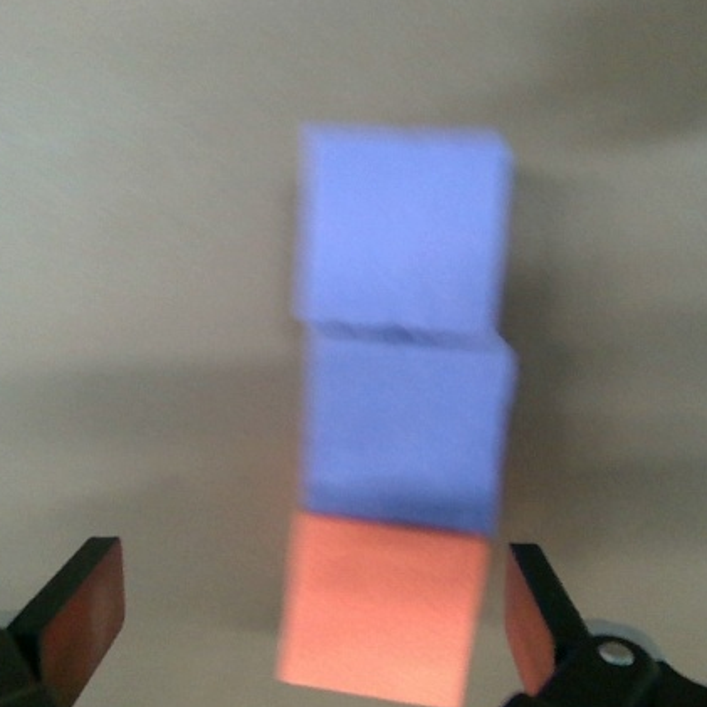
Relative to where the gripper currently aims, the purple block at (405, 427) lies 2.6 cm right and 2.8 cm up.
According to the wrist camera, the orange block at (382, 598) sits relative to the claw's center line at 3.1 cm down.
Centering the tool tip on the orange block at (382, 598) calls for a sideways translation of 1.9 cm right.
The purple block at (405, 427) lies ahead of the gripper tips, along the gripper axis, by 4.2 cm.
